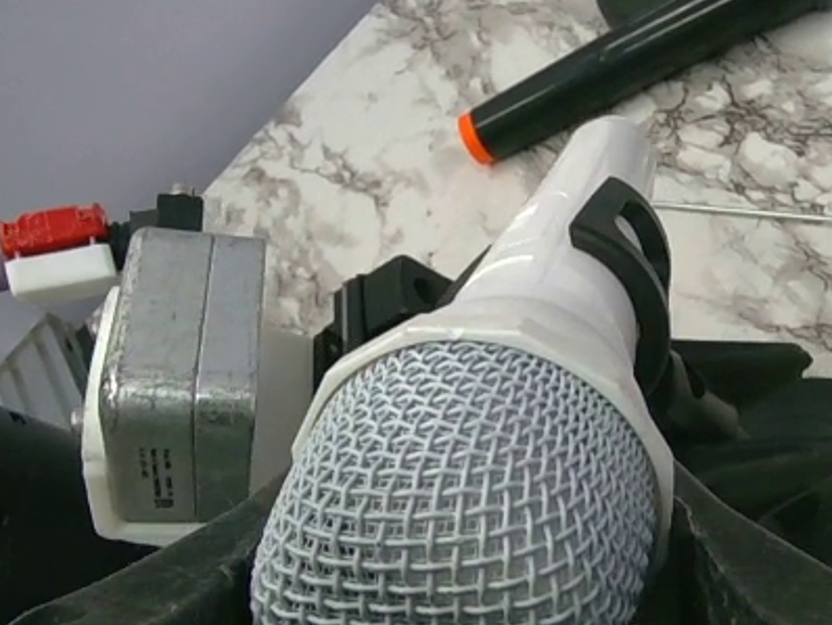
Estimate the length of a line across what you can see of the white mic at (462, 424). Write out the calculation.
Physical size ≈ 4.6 cm
Opposite edges: (329, 370), (670, 509)
Size in the image = √((670 - 329)² + (509 - 370)²) = 368 px
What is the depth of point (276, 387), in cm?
17.5
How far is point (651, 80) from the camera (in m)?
0.455
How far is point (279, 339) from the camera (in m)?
0.186
